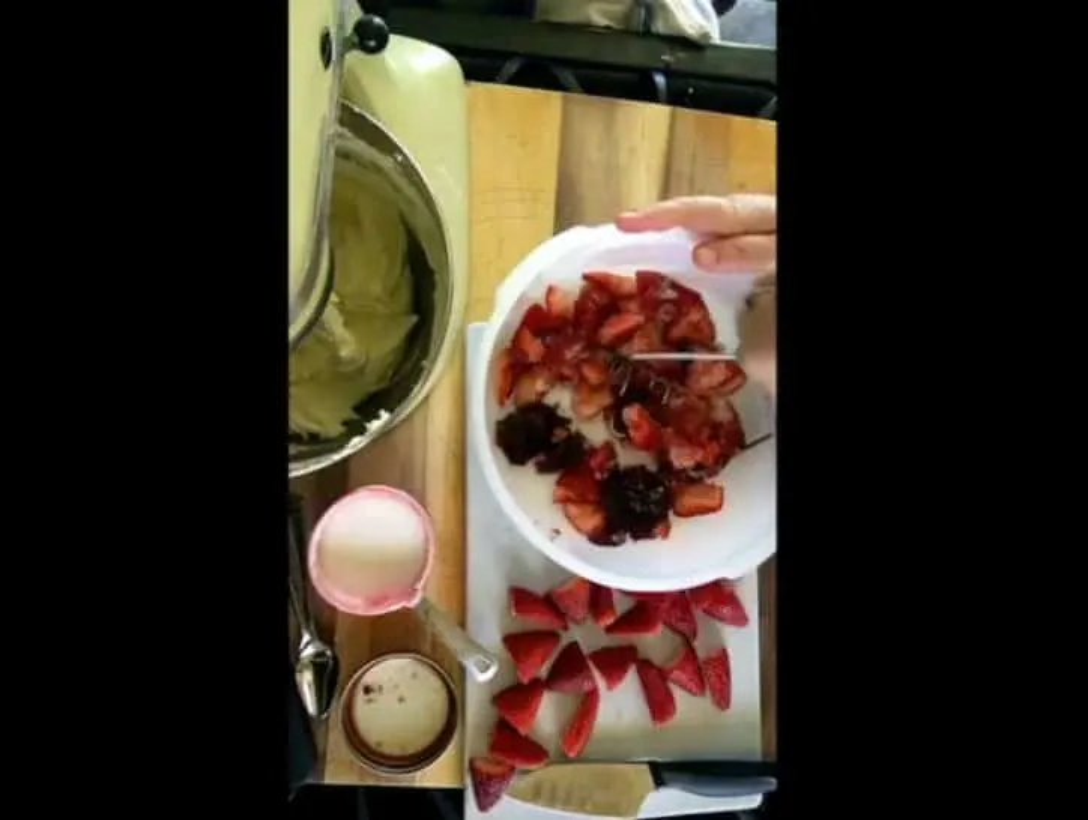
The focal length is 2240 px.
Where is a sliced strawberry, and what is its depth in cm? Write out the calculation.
Position in the image: (582, 724)
Endpoints: (568, 756), (595, 690)
Size in the image = √((595 − 568)² + (756 − 690)²) = 71 px
Actual size ≈ 4.7 cm
Distance from the camera = focal length × actual size ÷ size in the image = 2240 × 4.7 ÷ 71 = 148.3 cm
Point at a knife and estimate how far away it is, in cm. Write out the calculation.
Position in the image: (636, 784)
Endpoints: (507, 790), (774, 778)
Size in the image = √((774 − 507)² + (790 − 778)²) = 267 px
Actual size ≈ 17.7 cm
Distance from the camera = focal length × actual size ÷ size in the image = 2240 × 17.7 ÷ 267 = 148.5 cm
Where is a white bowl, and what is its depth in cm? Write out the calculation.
Position in the image: (532, 490)
Endpoints: (562, 235), (686, 586)
Size in the image = √((686 − 562)² + (586 − 235)²) = 372 px
Actual size ≈ 24.3 cm
Distance from the camera = focal length × actual size ÷ size in the image = 2240 × 24.3 ÷ 372 = 146.3 cm
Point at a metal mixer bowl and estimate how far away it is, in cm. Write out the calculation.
Position in the image: (426, 298)
Endpoints: (374, 439), (408, 153)
Size in the image = √((408 − 374)² + (439 − 153)²) = 288 px
Actual size ≈ 18.4 cm
Distance from the camera = focal length × actual size ÷ size in the image = 2240 × 18.4 ÷ 288 = 143.1 cm
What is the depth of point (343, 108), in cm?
139.5
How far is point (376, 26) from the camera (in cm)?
139.5
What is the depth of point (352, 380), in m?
1.432
